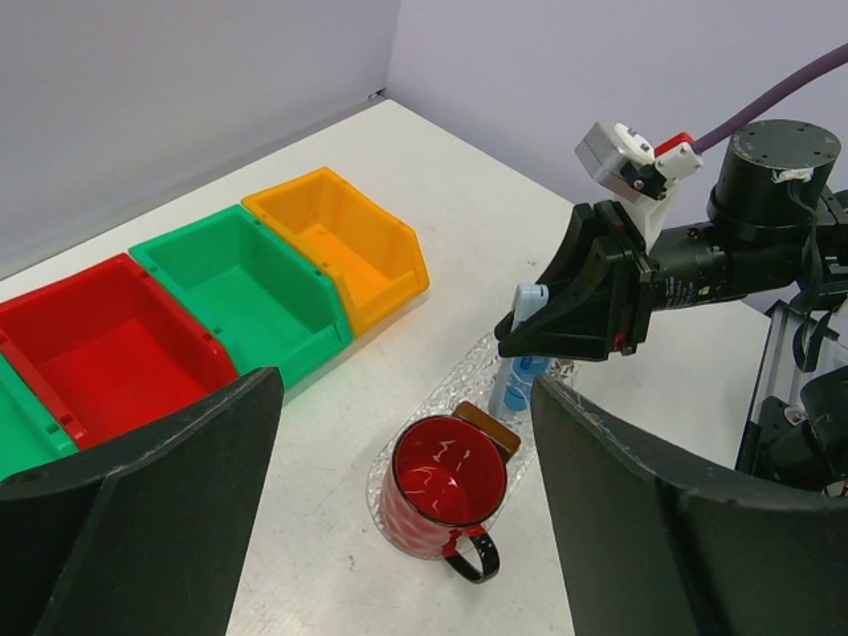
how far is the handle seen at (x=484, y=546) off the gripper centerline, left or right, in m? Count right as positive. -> 0.048
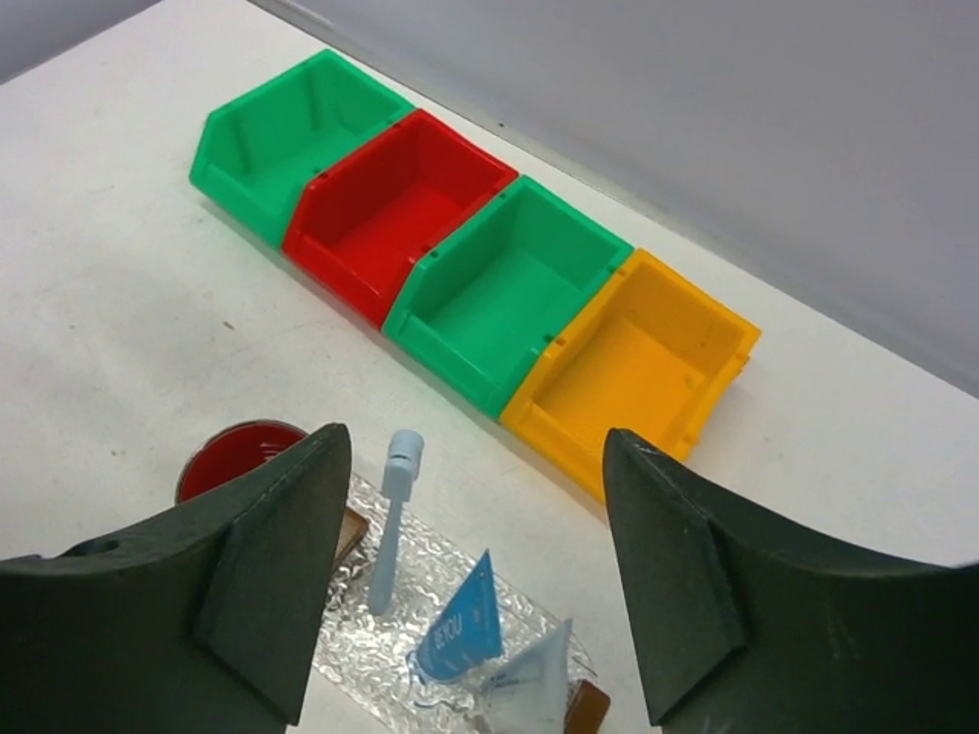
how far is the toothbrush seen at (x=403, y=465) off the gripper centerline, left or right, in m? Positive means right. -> -0.034
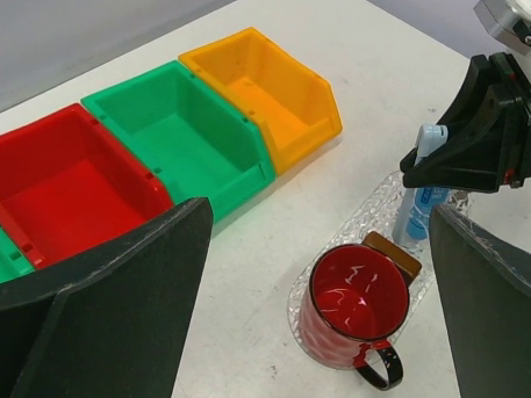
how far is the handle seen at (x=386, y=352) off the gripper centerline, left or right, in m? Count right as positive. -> 0.047
